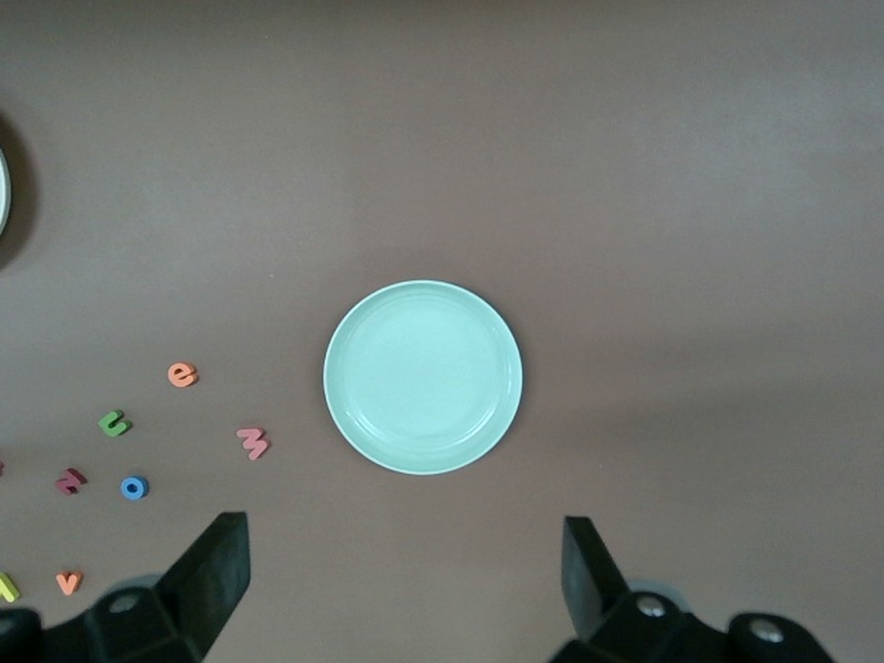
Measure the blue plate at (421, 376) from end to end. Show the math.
Physical span ≈ 19.8 cm
Endpoints: (323, 377), (521, 377)
Span in the image = 521 - 323 = 198 px
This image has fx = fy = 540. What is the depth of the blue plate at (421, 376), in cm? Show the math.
Depth = focal length * physical span / span in the image = 540 * 19.8 / 198 = 54.0 cm
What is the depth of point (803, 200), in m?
0.528
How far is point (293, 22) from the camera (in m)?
0.514
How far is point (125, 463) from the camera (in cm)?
57.9
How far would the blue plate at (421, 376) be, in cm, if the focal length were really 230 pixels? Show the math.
Depth = focal length * physical span / span in the image = 230 * 19.8 / 198 = 23.0 cm
